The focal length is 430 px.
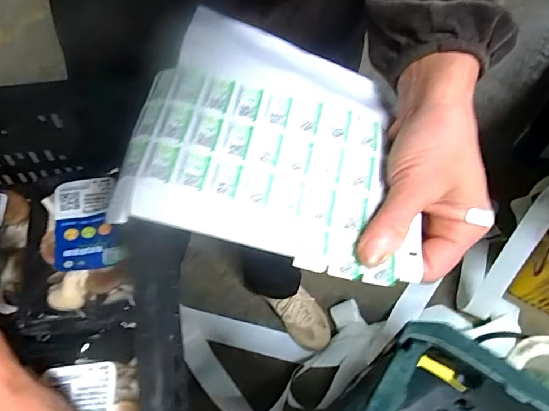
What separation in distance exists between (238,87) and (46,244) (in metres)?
0.272

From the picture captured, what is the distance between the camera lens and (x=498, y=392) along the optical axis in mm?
232

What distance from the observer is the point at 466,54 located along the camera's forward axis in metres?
0.271

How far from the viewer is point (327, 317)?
3.687 ft

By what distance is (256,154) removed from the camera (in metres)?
0.271

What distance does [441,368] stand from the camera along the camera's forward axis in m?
0.264

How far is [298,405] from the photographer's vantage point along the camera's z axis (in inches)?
38.74

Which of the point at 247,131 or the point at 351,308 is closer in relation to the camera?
the point at 247,131

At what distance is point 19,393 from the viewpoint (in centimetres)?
26.7

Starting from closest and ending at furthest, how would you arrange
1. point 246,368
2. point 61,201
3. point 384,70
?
point 384,70 → point 61,201 → point 246,368

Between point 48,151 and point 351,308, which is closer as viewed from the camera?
point 48,151

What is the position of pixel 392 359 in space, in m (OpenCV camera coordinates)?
(0.061, 0.080, 0.231)

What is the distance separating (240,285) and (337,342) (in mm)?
290

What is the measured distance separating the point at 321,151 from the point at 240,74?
0.248ft

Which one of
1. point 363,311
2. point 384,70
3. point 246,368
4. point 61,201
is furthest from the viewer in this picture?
point 363,311

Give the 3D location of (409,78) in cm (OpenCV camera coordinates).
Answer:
(9.2, -8.7, 29.6)

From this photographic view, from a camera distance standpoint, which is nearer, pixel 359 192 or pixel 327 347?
pixel 359 192

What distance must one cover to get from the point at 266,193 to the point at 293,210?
0.019 m

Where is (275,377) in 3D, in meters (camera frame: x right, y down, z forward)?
(0.000, 0.401, 1.034)

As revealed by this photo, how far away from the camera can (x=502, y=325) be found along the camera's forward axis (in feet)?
3.921

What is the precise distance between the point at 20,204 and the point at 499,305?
1081mm

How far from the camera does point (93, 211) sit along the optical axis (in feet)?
1.433

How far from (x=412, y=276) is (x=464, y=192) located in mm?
57
